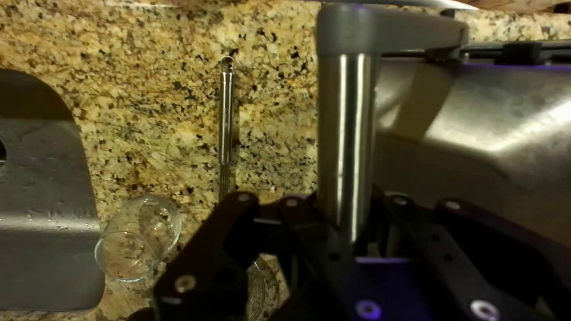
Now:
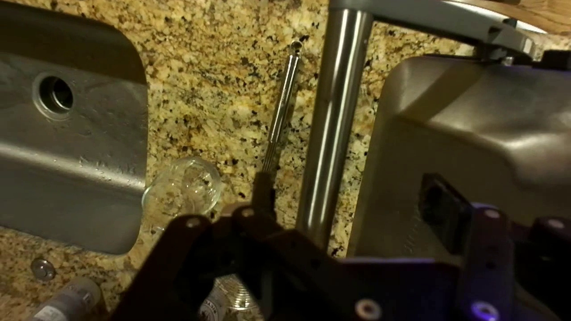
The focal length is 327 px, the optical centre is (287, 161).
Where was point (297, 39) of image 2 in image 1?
[227, 54]
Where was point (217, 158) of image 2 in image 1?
[170, 190]
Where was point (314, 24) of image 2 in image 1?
[241, 36]
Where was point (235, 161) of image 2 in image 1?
[191, 189]
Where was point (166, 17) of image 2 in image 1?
[81, 53]
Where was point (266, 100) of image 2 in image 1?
[209, 121]
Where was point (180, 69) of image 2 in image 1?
[110, 106]
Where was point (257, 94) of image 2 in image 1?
[198, 117]
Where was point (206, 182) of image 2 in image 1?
[164, 216]
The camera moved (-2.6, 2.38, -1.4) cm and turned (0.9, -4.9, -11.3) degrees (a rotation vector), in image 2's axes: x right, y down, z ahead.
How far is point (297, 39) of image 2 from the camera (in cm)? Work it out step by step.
In image 1: (227, 54)
Lens distortion: small
With the camera's turn undone = (227, 54) rotated by (-0.9, 4.9, 11.3) degrees = (277, 54)
Disparity in x = 277 - 297 = -20 px
Pixels from centre = 277 - 287 = -10 px
Depth = (focal length × move right - pixels from centre × move ahead) / disparity = (327 × (-2.6) - (-10) × (-1.4)) / (-20) = (-850.2 - 14) / (-20) = -864.2 / (-20) = 43.2 cm
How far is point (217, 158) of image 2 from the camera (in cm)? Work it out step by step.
In image 1: (170, 190)
Lens distortion: small
With the camera's turn undone = (170, 190) rotated by (-0.9, 4.9, 11.3) degrees = (197, 174)
Disparity in x = 197 - 217 = -20 px
Pixels from centre = 197 - 287 = -90 px
Depth = (focal length × move right - pixels from centre × move ahead) / disparity = (327 × (-2.6) - (-90) × (-1.4)) / (-20) = (-850.2 - 126) / (-20) = -976.2 / (-20) = 48.8 cm
